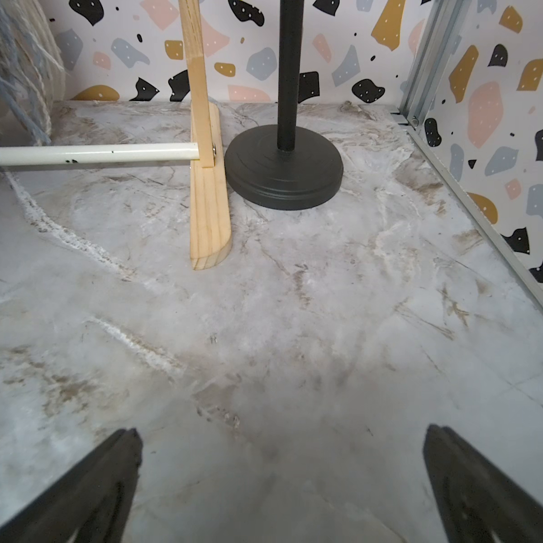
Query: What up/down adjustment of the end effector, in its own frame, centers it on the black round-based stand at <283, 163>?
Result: Up 5cm.
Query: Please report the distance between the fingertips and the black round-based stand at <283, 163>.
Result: Approximately 21cm.
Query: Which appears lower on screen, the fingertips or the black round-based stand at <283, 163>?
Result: The fingertips.
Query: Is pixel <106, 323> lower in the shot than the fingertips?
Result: No.
